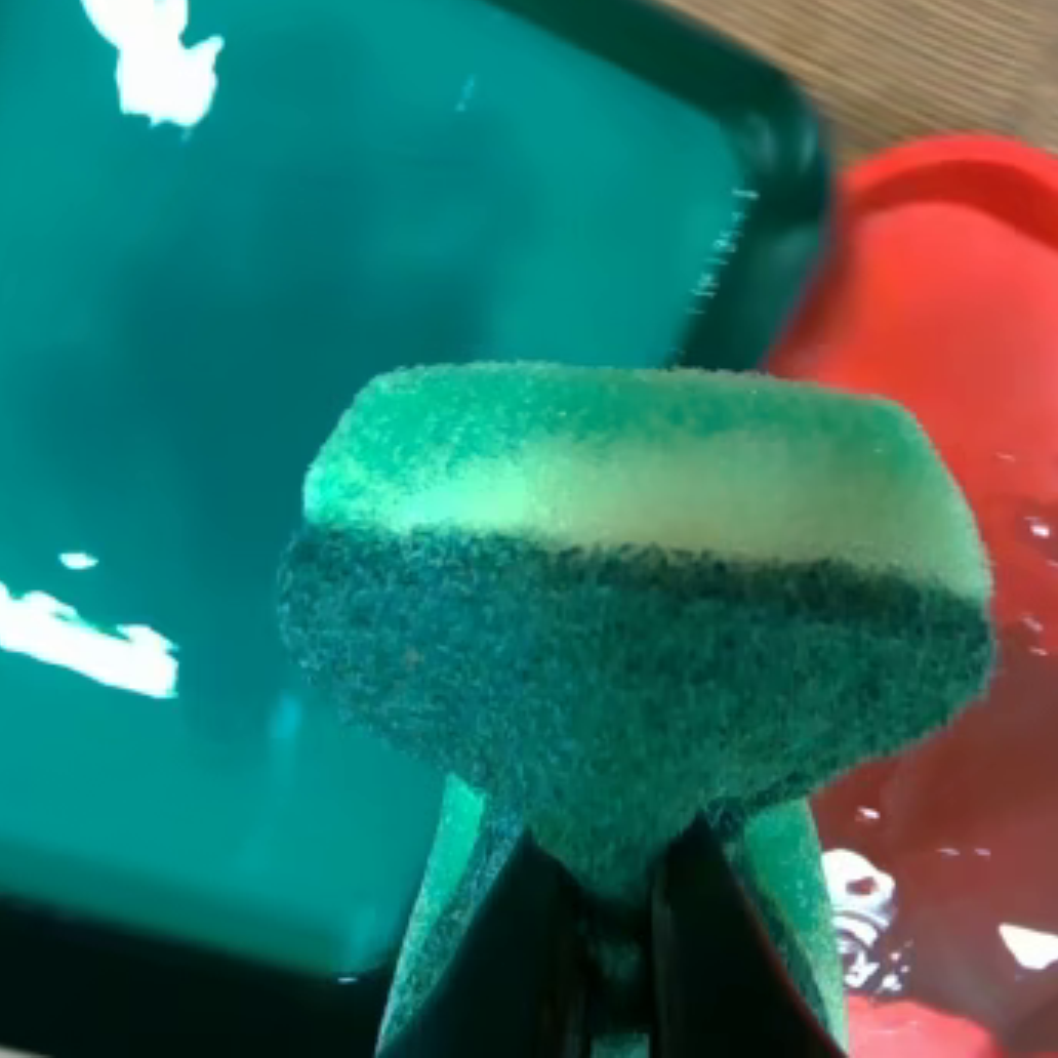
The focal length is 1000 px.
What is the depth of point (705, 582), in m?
0.072
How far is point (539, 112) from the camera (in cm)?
21.1
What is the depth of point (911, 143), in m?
0.209
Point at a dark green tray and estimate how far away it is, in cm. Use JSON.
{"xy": [99, 207], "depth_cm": 20.8}
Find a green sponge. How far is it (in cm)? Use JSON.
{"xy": [638, 570], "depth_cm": 7.1}
